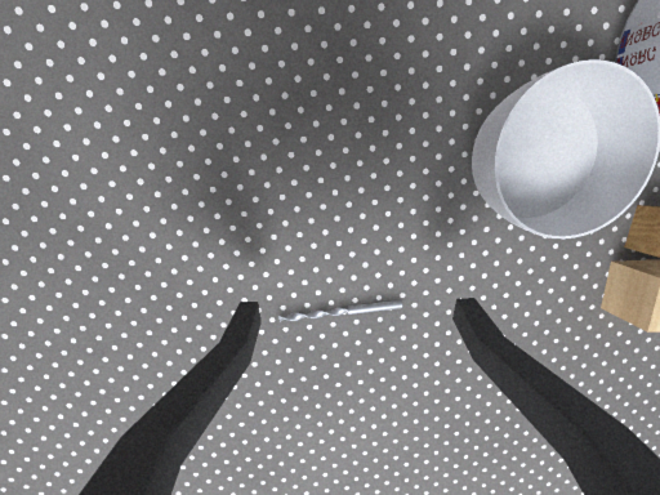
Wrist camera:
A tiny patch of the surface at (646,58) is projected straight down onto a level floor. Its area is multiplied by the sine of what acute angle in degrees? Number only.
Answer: 0
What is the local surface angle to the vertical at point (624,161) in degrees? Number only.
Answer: 7
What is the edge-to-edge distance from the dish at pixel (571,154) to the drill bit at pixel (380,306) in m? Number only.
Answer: 0.06
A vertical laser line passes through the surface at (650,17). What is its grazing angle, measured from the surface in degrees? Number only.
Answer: 0
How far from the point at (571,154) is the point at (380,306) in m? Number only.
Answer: 0.11
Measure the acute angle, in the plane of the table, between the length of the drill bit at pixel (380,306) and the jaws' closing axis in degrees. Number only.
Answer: 4
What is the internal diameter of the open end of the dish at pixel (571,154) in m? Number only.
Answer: 0.06
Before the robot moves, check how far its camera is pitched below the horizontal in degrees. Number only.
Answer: 74
